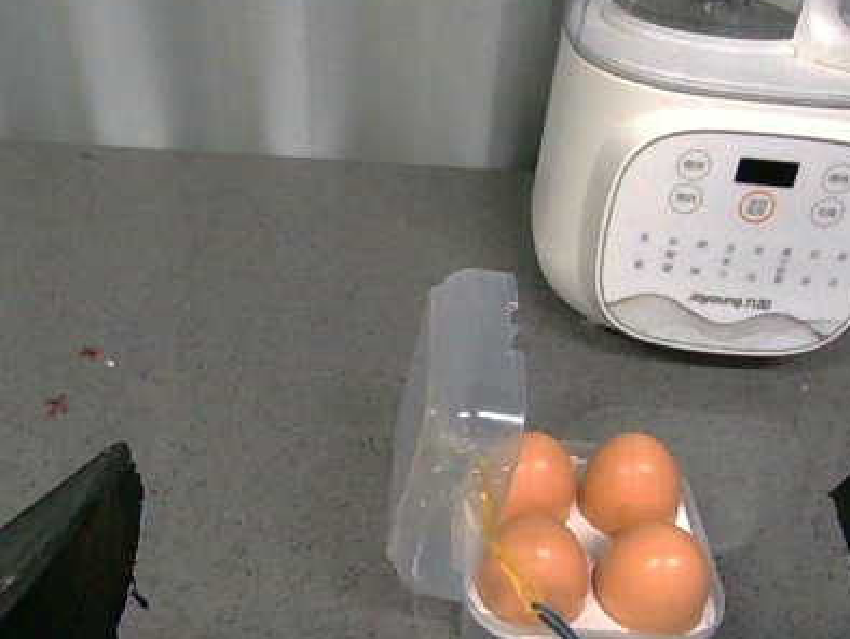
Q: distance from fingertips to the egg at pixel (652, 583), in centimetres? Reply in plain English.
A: Looks like 23.9 cm.
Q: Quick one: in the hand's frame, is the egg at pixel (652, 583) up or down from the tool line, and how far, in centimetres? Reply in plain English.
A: It's 17.7 cm down.
